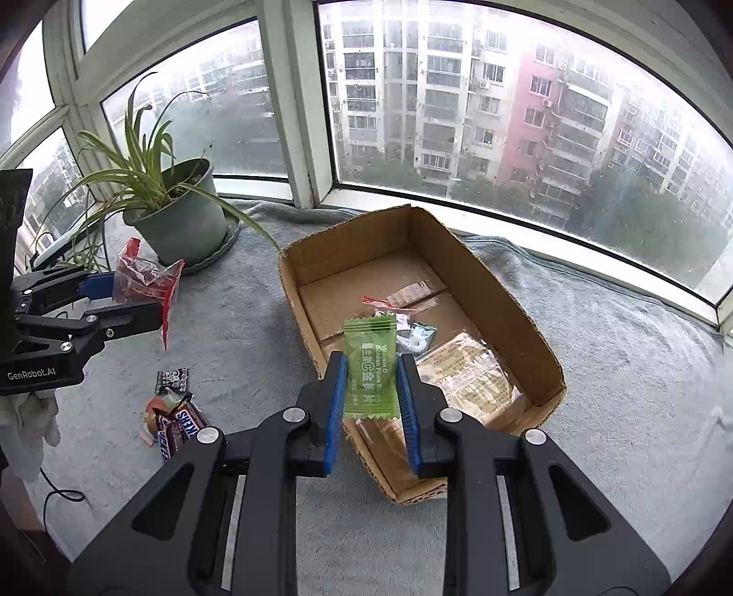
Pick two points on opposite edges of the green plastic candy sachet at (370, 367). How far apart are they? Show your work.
Actual size ≈ 4.5 cm
Edge pixels: (370, 317), (371, 417)
Size in the image = √((371 - 370)² + (417 - 317)²) = 100 px
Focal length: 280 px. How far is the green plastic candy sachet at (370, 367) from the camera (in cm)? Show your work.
Distance = focal length × actual size / size in the image = 280 × 4.5 / 100 = 12.6 cm
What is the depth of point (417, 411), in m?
0.08
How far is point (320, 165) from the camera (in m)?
0.36
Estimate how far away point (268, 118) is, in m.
0.35
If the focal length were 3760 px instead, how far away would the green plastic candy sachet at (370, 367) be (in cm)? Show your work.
Distance = focal length × actual size / size in the image = 3760 × 4.5 / 100 = 169.2 cm
